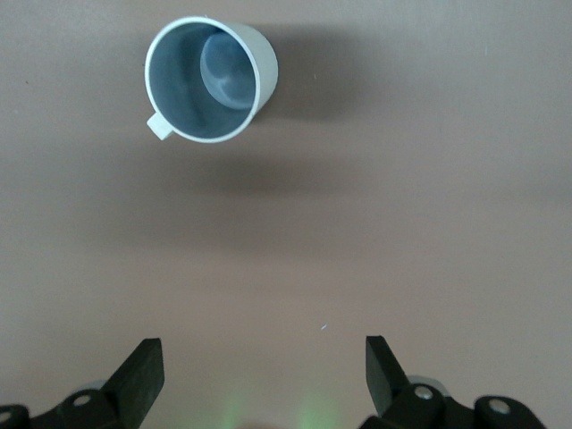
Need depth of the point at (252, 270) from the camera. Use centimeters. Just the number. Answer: 43.2
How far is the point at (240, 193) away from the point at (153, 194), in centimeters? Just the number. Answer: 10.6
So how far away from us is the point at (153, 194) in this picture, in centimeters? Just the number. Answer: 40.0
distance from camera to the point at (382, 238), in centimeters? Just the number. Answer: 38.1
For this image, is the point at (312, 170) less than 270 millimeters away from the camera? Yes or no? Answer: No
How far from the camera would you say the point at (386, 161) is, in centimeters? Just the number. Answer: 33.9
